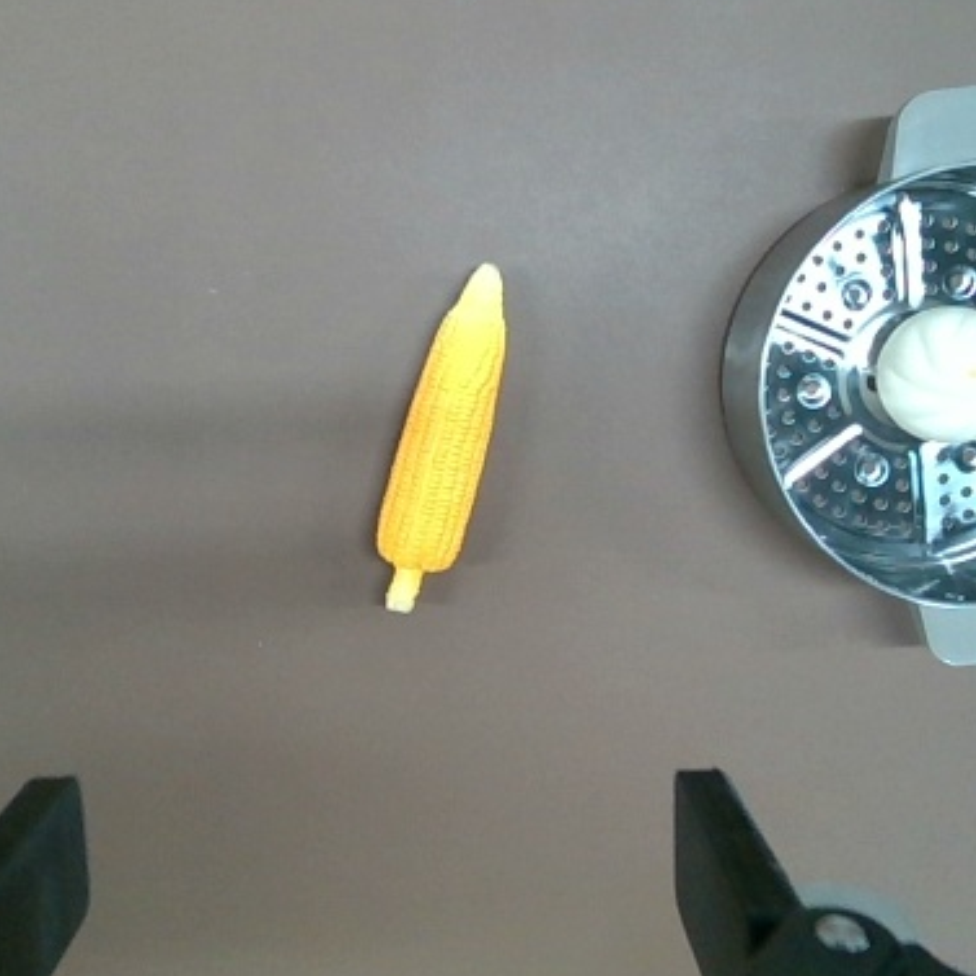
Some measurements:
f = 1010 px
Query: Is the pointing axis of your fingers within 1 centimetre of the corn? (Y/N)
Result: N
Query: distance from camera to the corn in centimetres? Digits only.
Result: 57.5
